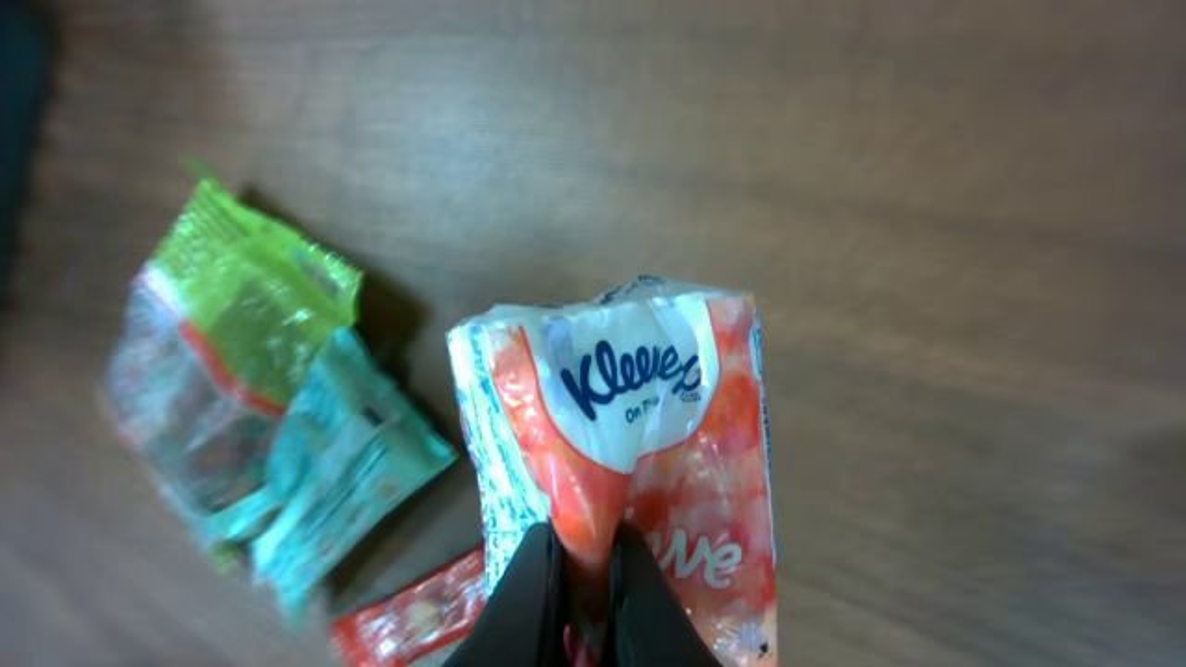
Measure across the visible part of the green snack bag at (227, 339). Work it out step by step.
Actual size: about 14.5 cm
Edges: (163, 487), (278, 222)
Size in the image = sqrt((278 - 163)^2 + (487 - 222)^2) = 289 px
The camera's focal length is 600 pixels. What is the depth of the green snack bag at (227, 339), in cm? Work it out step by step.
Depth = focal length * actual size / size in the image = 600 * 14.5 / 289 = 30.1 cm
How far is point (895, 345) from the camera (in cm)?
20.8
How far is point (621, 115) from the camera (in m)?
0.253
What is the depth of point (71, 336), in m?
0.383
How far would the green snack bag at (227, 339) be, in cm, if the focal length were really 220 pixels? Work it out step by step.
Depth = focal length * actual size / size in the image = 220 * 14.5 / 289 = 11.0 cm
